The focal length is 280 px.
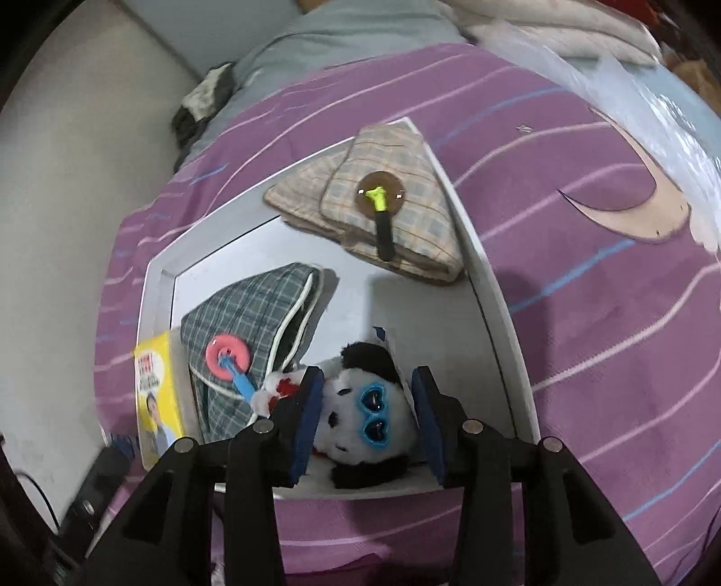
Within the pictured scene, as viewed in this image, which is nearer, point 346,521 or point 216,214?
point 346,521

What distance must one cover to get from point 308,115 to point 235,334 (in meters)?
0.193

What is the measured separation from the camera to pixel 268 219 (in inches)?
8.11

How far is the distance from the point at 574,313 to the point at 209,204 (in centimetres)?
30.6

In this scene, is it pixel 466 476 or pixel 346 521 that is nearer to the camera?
pixel 466 476

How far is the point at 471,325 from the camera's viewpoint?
0.129 m

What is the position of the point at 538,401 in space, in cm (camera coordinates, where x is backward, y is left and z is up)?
(-10.5, -8.0, -4.6)

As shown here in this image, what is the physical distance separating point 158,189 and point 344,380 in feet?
2.307

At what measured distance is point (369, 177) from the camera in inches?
4.91

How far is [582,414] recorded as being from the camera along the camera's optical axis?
90 mm

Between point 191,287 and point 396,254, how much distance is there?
0.659 feet

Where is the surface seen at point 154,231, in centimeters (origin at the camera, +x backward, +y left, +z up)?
(-24.0, 24.2, 8.1)

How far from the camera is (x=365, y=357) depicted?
126mm

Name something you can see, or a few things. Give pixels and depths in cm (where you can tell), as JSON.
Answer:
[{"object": "clear plastic sheet", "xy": [653, 112]}, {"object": "panda plush", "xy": [360, 405], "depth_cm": 10.7}]

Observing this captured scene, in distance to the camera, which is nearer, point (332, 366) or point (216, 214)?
point (332, 366)

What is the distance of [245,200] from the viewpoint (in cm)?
18.5

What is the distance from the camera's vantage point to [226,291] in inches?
5.66

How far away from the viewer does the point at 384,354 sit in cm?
12.7
